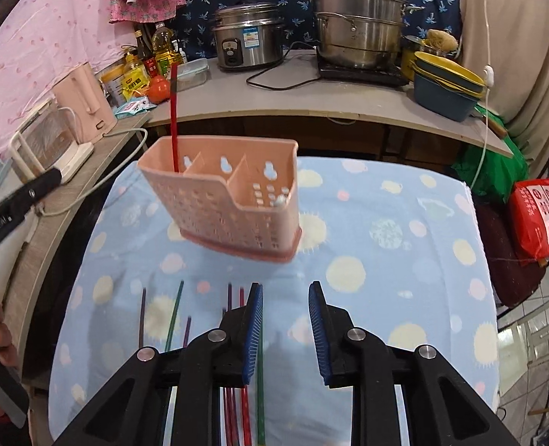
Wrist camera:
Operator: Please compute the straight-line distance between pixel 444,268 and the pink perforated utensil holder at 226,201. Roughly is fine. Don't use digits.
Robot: Three hundred five millimetres
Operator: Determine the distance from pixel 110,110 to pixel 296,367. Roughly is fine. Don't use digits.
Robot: Seven hundred eighty-seven millimetres
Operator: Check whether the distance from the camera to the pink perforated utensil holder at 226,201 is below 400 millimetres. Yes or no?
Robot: Yes
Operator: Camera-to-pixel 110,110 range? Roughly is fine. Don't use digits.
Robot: Five hundred twenty-seven millimetres
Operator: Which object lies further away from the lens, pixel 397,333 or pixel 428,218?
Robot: Pixel 428,218
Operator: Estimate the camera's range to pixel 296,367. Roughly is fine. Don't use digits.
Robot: Two hundred twenty-nine millimetres
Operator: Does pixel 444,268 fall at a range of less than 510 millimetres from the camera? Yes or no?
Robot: Yes
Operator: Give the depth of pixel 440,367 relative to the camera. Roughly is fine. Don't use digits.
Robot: Fifty millimetres
